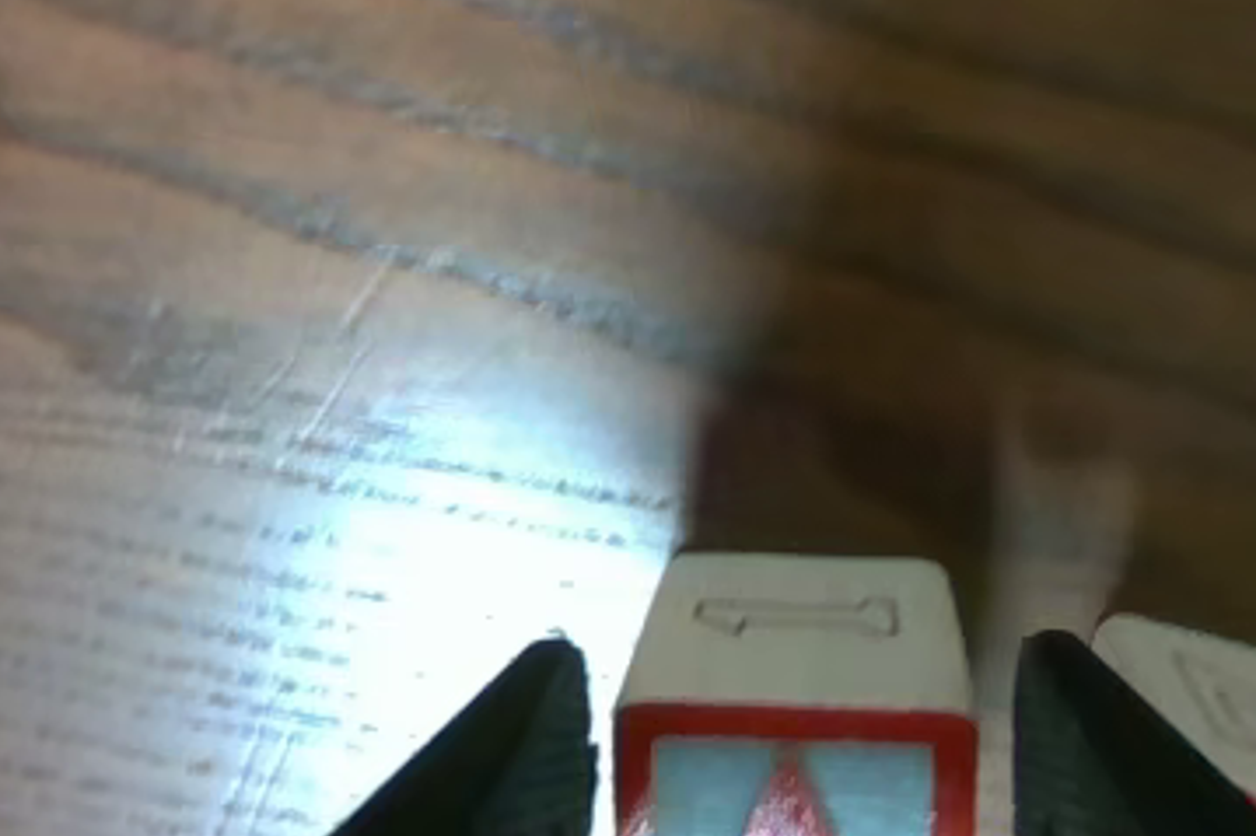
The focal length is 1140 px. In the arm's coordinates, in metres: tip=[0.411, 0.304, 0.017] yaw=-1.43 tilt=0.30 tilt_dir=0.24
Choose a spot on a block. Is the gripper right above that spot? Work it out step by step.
Block: at (792, 722)
Spot straight below the gripper: (785, 726)
Error right in the image ≈ 0.001 m
Error up in the image ≈ 0.005 m
Image right, in the arm's axes = (cos(yaw), sin(yaw)) = (cos(-1.43), sin(-1.43)) = (0.140, -0.990)
Image up, in the arm's axes = (-sin(yaw), cos(yaw)) = (0.990, 0.140)
Move = error right · image right + error up · image up = 0.001 · (0.140, -0.990) + 0.005 · (0.990, 0.140) = (0.005, 0.000) m
New position = tip + move = (0.411, 0.304) + (0.005, 0.000) = (0.416, 0.304) m
Length of the move = √(0.005² + 0.000²) = 0.005 m
Lined up (within 0.02 m)? 0.005 < 0.02, so yes
